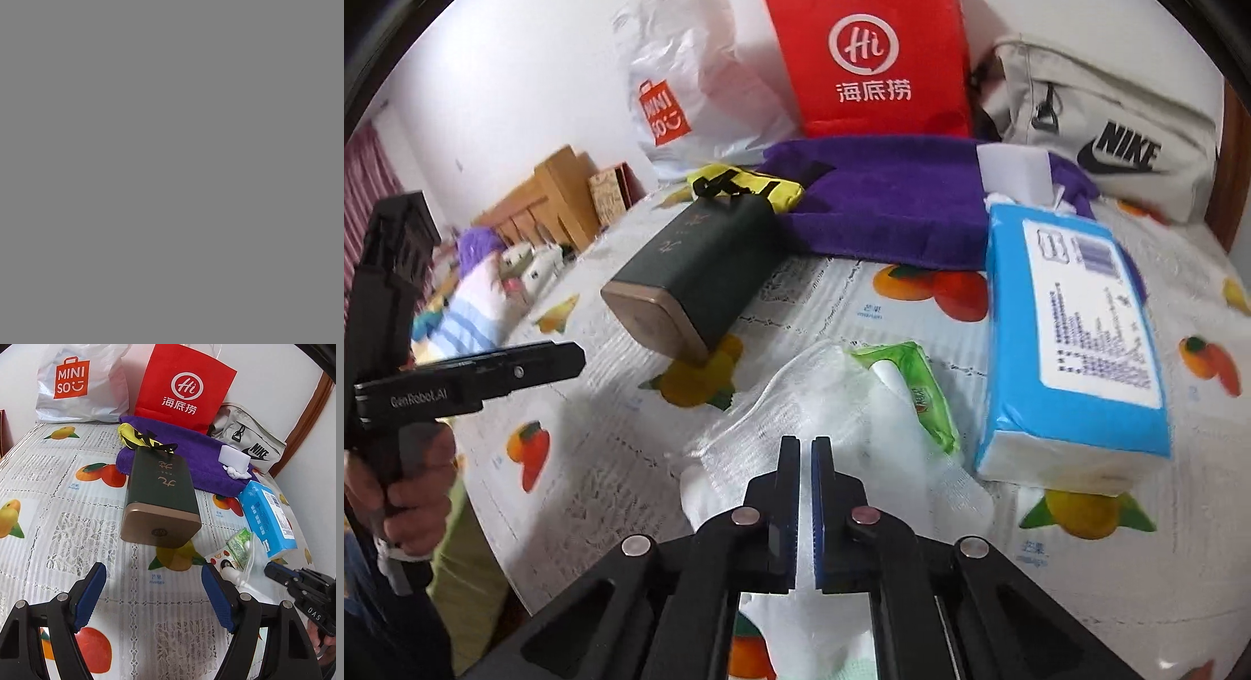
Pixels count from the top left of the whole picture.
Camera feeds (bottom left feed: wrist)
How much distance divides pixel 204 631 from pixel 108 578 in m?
0.130

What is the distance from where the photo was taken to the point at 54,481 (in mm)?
192

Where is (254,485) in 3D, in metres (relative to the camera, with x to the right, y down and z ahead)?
(0.180, -0.057, 0.292)

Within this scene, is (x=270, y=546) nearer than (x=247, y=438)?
Yes

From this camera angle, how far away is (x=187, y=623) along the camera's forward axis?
0.147m

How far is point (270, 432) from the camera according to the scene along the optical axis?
45.5 centimetres

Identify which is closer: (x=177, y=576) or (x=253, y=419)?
(x=177, y=576)

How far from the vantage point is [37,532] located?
14.1 cm

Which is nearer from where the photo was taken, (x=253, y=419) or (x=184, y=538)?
(x=184, y=538)

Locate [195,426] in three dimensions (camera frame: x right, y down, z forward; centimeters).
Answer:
(8.6, -25.7, 42.2)

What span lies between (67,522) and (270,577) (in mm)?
268

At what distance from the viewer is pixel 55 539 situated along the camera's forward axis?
148mm

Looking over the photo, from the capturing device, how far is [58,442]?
0.817 ft

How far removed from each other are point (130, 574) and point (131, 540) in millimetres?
40

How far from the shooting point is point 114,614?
0.126 metres

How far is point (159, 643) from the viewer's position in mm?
123

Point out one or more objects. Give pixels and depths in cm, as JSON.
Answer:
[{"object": "tilted dark tin", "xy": [160, 499], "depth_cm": 15.8}]

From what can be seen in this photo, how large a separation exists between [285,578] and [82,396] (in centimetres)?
48.2
